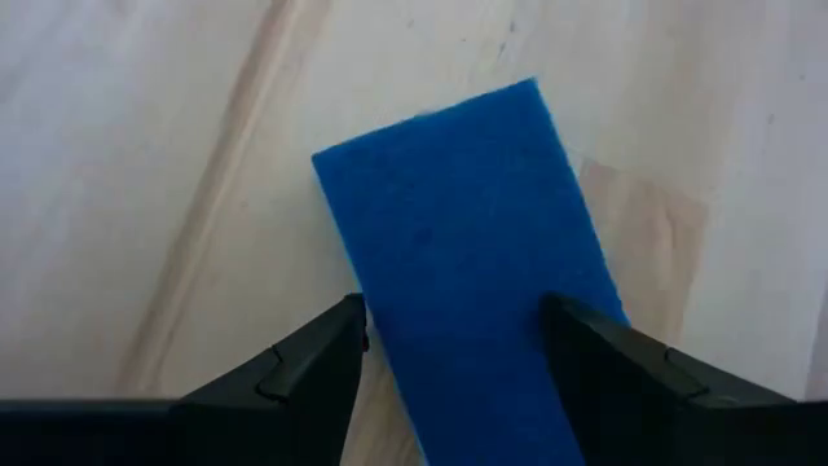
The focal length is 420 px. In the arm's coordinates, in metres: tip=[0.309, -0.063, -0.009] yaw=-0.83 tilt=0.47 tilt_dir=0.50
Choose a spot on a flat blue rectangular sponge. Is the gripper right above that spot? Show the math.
Flat blue rectangular sponge: pixel (468, 266)
Where the gripper would land: (456, 310)
Error right in the picture: about 0.002 m
Error up in the picture: about 0.011 m
Picture right, in the arm's axes = (cos(yaw), sin(yaw)) = (cos(-0.83), sin(-0.83)) = (0.675, -0.738)
Picture up, in the arm's axes = (-sin(yaw), cos(yaw)) = (0.738, 0.675)
Move = error right * picture right + error up * picture up = 0.002 * (0.675, -0.738) + 0.011 * (0.738, 0.675) = (0.009, 0.006) m
Target = tip + move = (0.309, -0.063) + (0.009, 0.006) = (0.318, -0.057) m
Distance to move = sqrt(0.009^2 + 0.006^2) = 0.011 m
Lined up (within 0.02 m)? 0.011 < 0.02, so yes
